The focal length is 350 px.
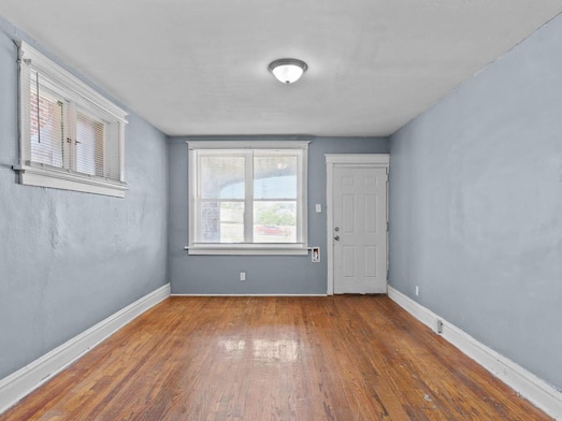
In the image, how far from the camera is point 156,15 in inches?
85.9

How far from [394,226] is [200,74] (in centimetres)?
356

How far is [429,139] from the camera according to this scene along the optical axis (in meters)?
4.12

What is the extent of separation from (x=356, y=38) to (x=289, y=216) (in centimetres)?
344

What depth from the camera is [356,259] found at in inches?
220

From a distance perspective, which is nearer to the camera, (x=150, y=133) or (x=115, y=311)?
(x=115, y=311)

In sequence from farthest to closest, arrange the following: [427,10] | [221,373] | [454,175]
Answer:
[454,175], [221,373], [427,10]

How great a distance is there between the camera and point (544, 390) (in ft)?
7.44

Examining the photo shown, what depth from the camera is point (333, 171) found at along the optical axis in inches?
220

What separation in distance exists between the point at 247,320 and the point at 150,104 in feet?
8.88

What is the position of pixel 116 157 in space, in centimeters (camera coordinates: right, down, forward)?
(-180, -58, 386)

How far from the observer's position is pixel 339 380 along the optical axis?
8.66 feet

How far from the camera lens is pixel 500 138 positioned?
2787 mm

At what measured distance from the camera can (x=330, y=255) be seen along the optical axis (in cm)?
553

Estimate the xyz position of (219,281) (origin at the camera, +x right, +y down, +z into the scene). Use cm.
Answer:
(-95, 111, 548)

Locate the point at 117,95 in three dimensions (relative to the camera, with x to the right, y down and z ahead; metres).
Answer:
(-1.69, -1.19, 3.64)

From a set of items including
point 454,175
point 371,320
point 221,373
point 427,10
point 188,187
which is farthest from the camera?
point 188,187

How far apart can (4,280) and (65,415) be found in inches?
36.7

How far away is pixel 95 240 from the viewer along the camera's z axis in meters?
3.36

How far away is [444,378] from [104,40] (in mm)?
3515

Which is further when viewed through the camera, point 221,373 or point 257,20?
point 221,373

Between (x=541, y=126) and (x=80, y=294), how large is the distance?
3789mm

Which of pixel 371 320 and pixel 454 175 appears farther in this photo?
pixel 371 320
